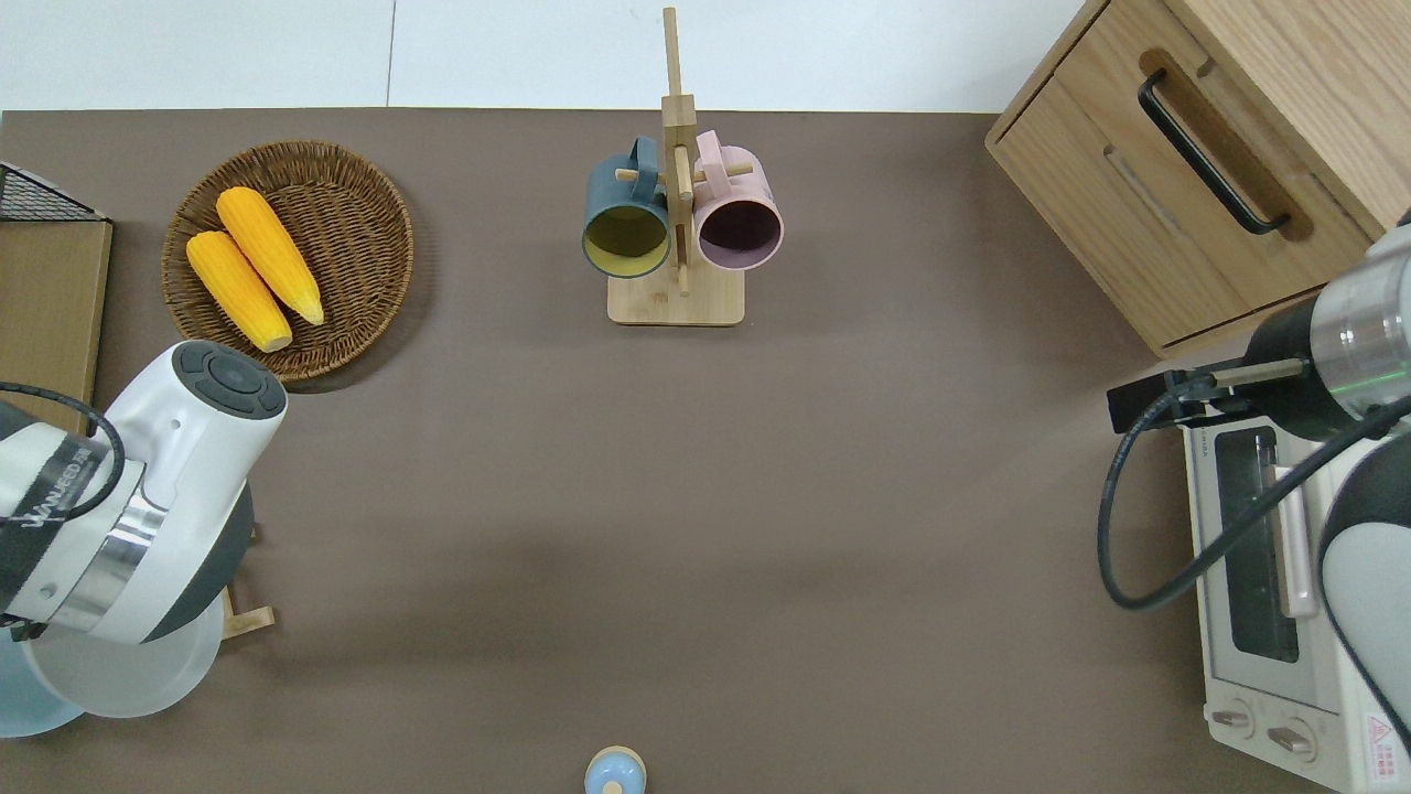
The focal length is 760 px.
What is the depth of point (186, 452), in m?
0.436
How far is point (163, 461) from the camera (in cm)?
42.9
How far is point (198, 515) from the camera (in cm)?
43.4
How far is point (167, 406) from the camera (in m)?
0.442
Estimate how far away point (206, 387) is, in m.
0.448
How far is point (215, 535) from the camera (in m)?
0.440
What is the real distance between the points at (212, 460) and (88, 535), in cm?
6.9
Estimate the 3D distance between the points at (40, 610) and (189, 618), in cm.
6.6
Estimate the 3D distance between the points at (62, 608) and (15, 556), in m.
0.037
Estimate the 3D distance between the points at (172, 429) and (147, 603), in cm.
9.6
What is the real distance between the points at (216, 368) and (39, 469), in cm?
10.2
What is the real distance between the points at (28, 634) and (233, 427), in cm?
34.1
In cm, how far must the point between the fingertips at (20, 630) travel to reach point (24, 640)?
1.2
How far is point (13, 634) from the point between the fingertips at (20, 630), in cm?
1.5
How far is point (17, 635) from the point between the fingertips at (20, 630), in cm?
1.6
